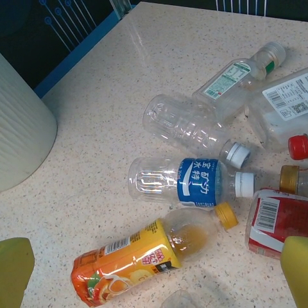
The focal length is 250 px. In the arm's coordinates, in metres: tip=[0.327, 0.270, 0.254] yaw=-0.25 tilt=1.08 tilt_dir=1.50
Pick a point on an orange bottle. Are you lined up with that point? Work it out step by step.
Orange bottle: at (139, 257)
Going straight down, the gripper lands at: (222, 299)
Gap right in the image ~ -0.079 m
Gap up in the image ~ 0.039 m
Image right, in the arm's axes = (cos(yaw), sin(yaw)) = (cos(-0.25), sin(-0.25)) = (0.969, -0.247)
Image up, in the arm's axes = (-sin(yaw), cos(yaw)) = (0.247, 0.969)
Move = gap right * image right + gap up * image up = -0.079 * (0.969, -0.247) + 0.039 * (0.247, 0.969) = (-0.067, 0.057) m
New position = tip + move = (0.327, 0.270) + (-0.067, 0.057) = (0.260, 0.327) m
Distance to move = sqrt((-0.067)**2 + 0.057**2) = 0.088 m
Lined up (within 0.02 m)? 0.088 >= 0.02, so no
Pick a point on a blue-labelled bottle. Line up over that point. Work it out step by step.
Blue-labelled bottle: at (193, 183)
Going straight down, the gripper lands at: (222, 299)
Gap right in the image ~ -0.011 m
Gap up in the image ~ 0.118 m
Image right, in the arm's axes = (cos(yaw), sin(yaw)) = (cos(-0.25), sin(-0.25)) = (0.969, -0.247)
Image up, in the arm's axes = (-sin(yaw), cos(yaw)) = (0.247, 0.969)
Move = gap right * image right + gap up * image up = -0.011 * (0.969, -0.247) + 0.118 * (0.247, 0.969) = (0.018, 0.117) m
New position = tip + move = (0.327, 0.270) + (0.018, 0.117) = (0.345, 0.387) m
Distance to move = sqrt(0.018**2 + 0.117**2) = 0.118 m
Lined up before the move (within 0.02 m)? 0.118 >= 0.02, so no
